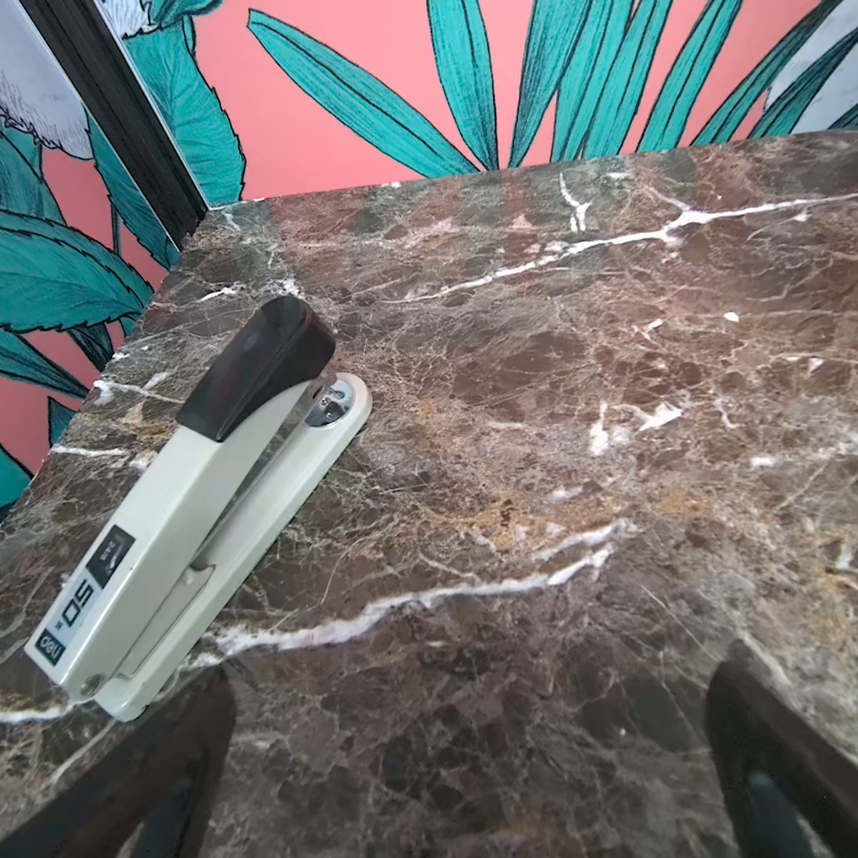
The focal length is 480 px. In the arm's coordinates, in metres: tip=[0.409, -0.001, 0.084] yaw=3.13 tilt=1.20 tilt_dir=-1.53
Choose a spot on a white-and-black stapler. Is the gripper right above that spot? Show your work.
White-and-black stapler: pixel (195, 520)
Where the gripper would land: (497, 758)
Gap right in the image: about -0.101 m
Gap up in the image: about 0.065 m
Image right, in the arm's axes = (cos(yaw), sin(yaw)) = (cos(3.13), sin(3.13)) = (-1.000, 0.012)
Image up, in the arm's axes = (-sin(yaw), cos(yaw)) = (-0.012, -1.000)
Move = gap right * image right + gap up * image up = -0.101 * (-1.000, 0.012) + 0.065 * (-0.012, -1.000) = (0.100, -0.066) m
New position = tip + move = (0.409, -0.001) + (0.100, -0.066) = (0.509, -0.067) m
Distance to move = sqrt(0.100^2 + (-0.066)^2) = 0.120 m
Lined up (within 0.02 m)? 0.120 >= 0.02, so no
